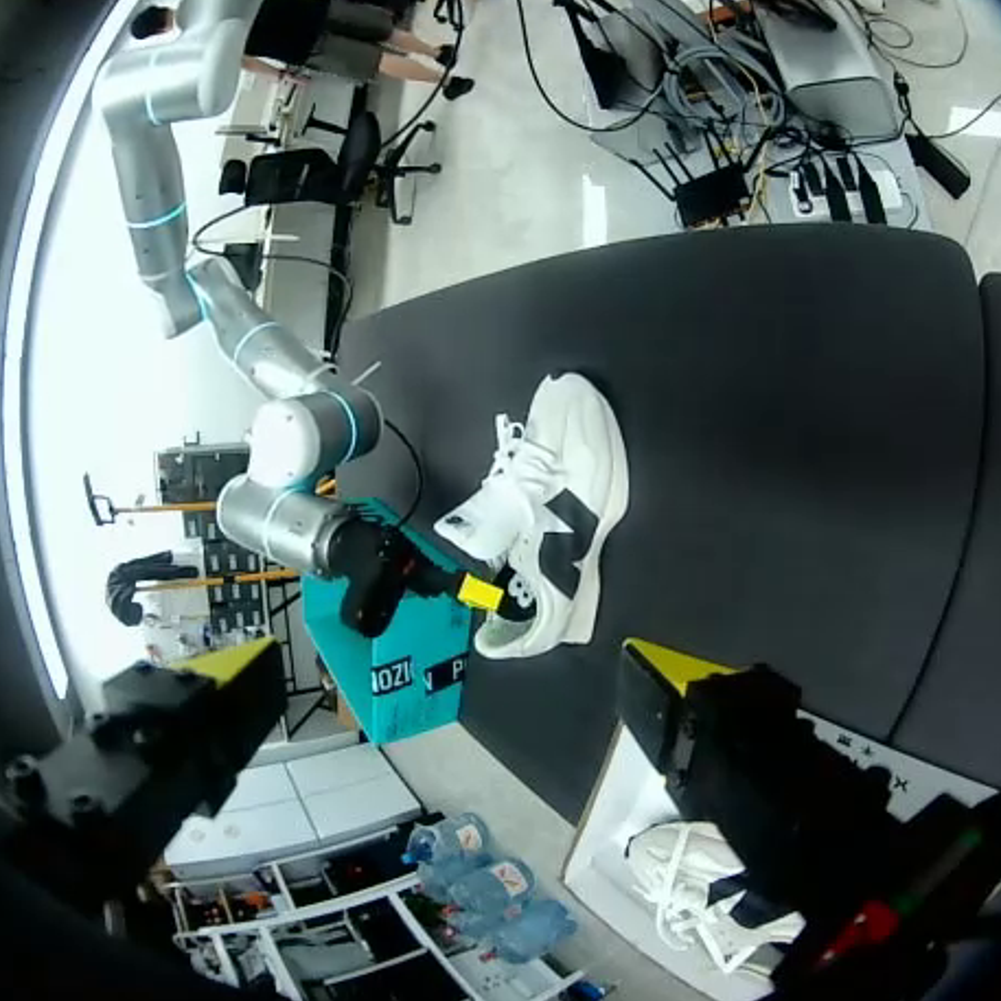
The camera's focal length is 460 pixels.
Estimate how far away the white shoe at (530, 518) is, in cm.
44.6
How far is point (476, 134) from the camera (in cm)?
173.9
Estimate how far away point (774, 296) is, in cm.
26.9
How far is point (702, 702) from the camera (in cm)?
6.4
